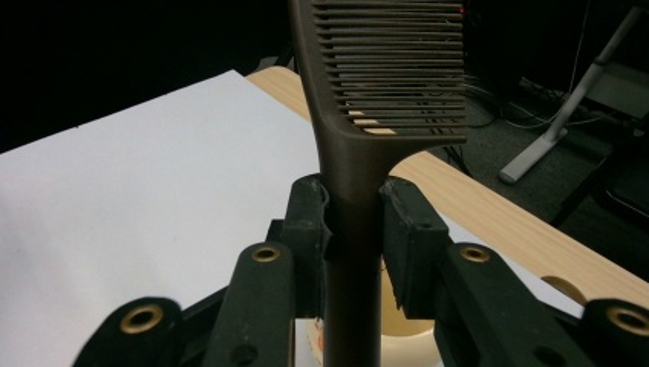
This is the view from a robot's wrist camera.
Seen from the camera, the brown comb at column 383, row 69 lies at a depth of 8.1 cm.
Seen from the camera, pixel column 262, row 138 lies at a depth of 44.1 cm.
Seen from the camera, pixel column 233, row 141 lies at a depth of 43.5 cm.
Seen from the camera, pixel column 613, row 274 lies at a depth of 34.0 cm.
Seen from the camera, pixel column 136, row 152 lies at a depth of 41.3 cm.
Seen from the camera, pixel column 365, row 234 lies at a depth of 8.6 cm.
